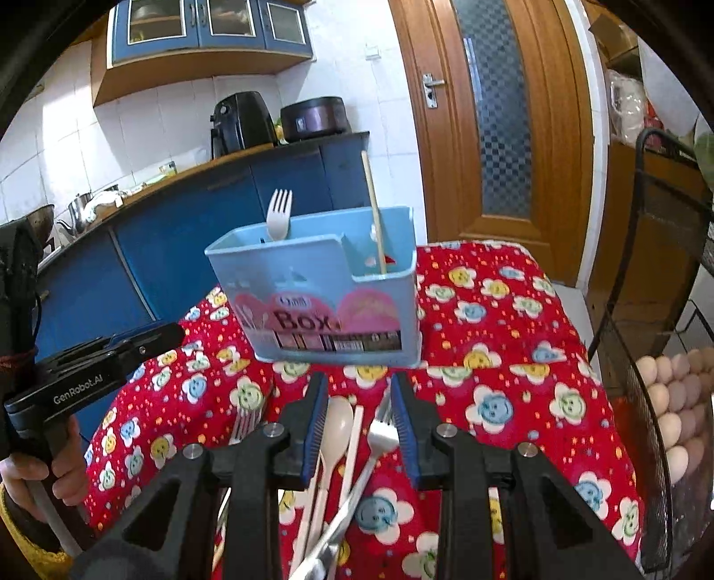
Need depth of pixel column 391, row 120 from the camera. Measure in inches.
44.2 in
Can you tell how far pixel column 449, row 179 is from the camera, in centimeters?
117.0 cm
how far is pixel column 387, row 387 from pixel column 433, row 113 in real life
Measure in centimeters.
128.6 cm
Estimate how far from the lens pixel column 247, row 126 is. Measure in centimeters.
81.5 cm
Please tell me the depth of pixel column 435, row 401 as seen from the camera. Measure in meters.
0.204 m
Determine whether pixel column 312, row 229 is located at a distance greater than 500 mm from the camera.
nope
